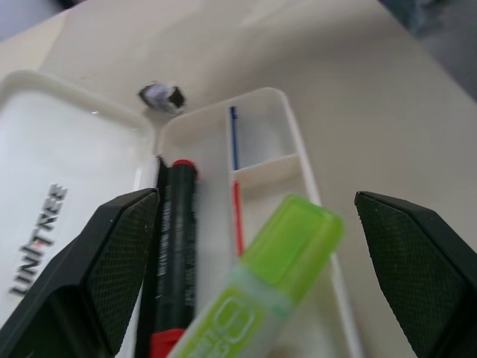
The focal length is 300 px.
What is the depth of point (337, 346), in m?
0.105
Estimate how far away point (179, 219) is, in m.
0.144
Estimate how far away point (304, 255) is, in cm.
10.3
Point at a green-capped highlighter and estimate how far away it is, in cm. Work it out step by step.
Pixel: (241, 324)
Opposite edges: (232, 270), (290, 313)
Size in pixels = √((290 - 232)² + (313 - 270)²) = 72 px
Real size ≈ 2.5 cm
Distance from the camera = focal length · real size / size in pixels = 300 · 2.5 / 72 = 10.4 cm
